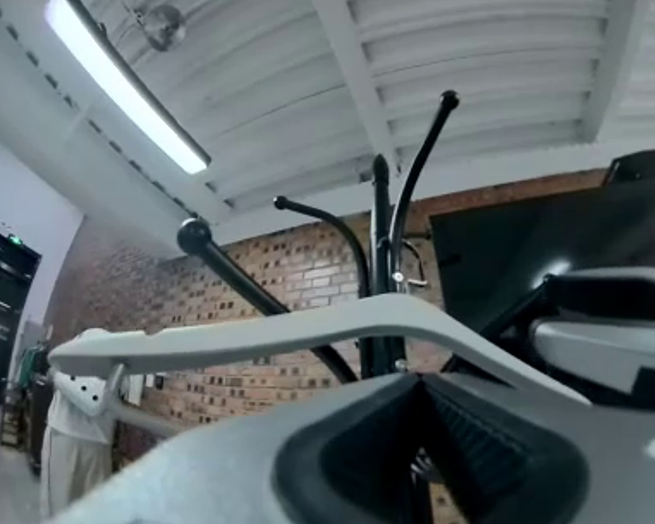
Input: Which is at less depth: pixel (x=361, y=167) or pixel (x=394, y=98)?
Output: pixel (x=394, y=98)
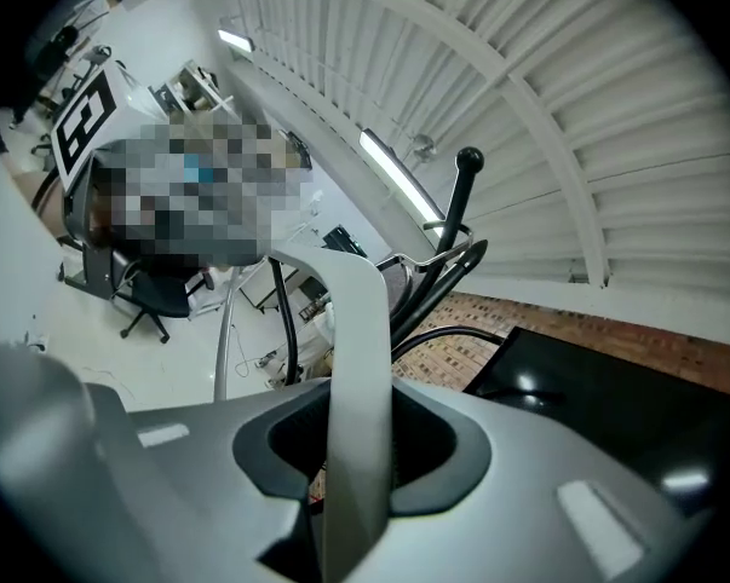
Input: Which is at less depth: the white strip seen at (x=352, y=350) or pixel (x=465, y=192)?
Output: white strip seen at (x=352, y=350)
